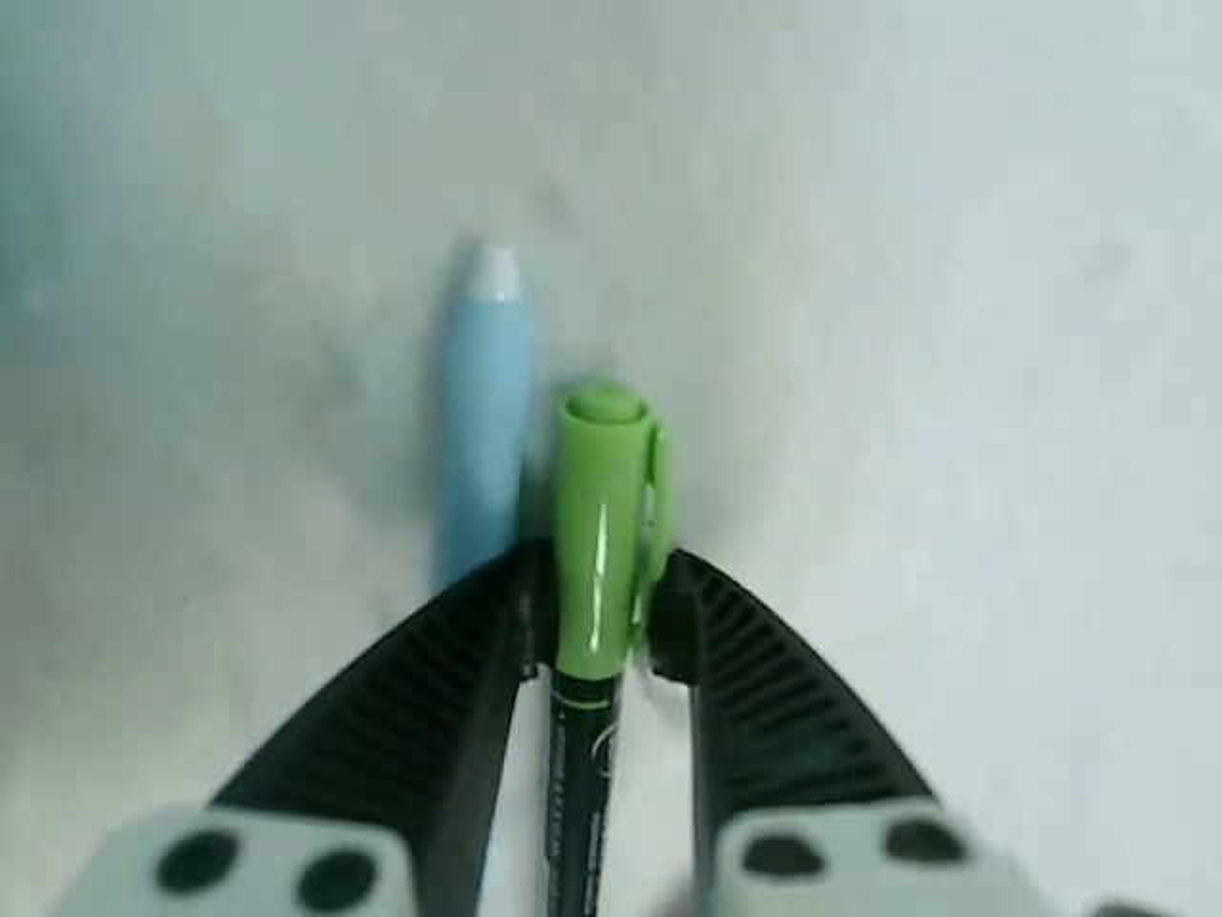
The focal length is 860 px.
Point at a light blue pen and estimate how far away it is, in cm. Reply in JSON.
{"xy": [489, 333], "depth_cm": 12.0}
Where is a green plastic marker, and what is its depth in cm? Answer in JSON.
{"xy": [613, 459], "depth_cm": 12.7}
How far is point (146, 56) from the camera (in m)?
0.108
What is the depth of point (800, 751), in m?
0.092
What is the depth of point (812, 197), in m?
0.116
